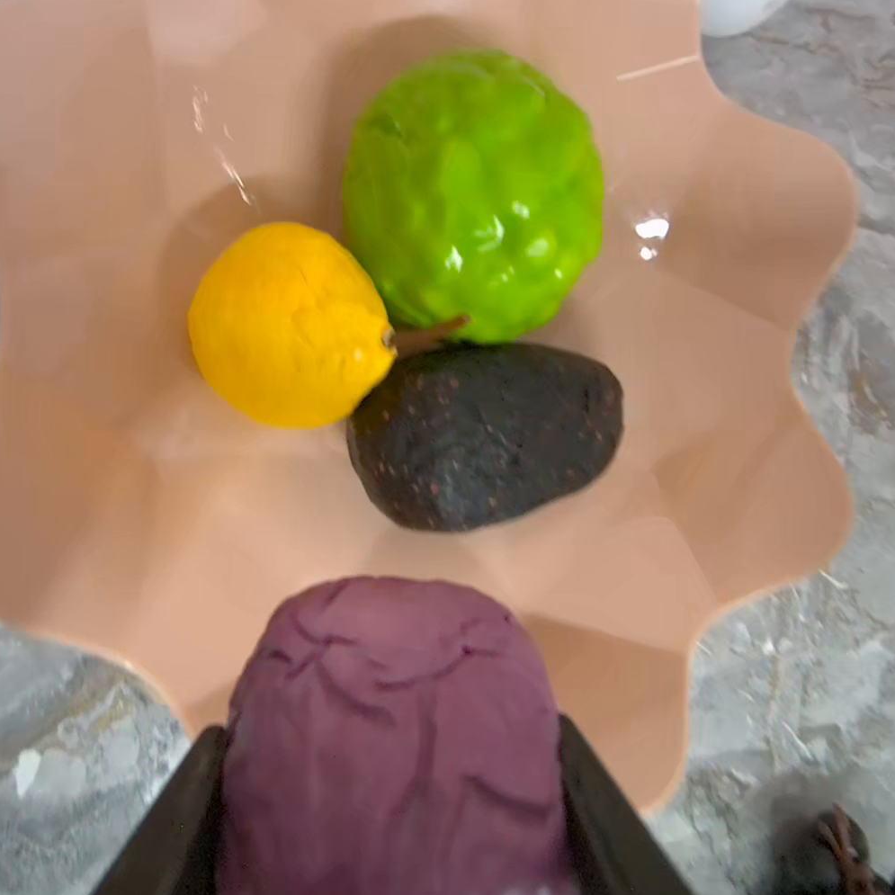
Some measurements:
If this photo were flipped top-to-bottom, would the dark avocado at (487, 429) appear to the right or left of the yellow stemmed fruit at (289, 320)?
A. left B. right
Answer:
B
Would the peach fruit bowl at (157, 103) mostly fit inside a crop of the image's right half?
A. no B. yes
Answer:
A
If the picture were mirrored top-to-bottom, would the dark avocado then sit nearer the bottom edge than the bumpy green ball?
A. yes B. no
Answer:
B
When a scanner sweeps this picture from top to bottom, does it reach the dark avocado later than the bumpy green ball?
A. no B. yes
Answer:
B
If the dark avocado were moved slightly leftward in the frame, would it get farther from the yellow stemmed fruit at (289, 320) in the image?
A. no B. yes
Answer:
A
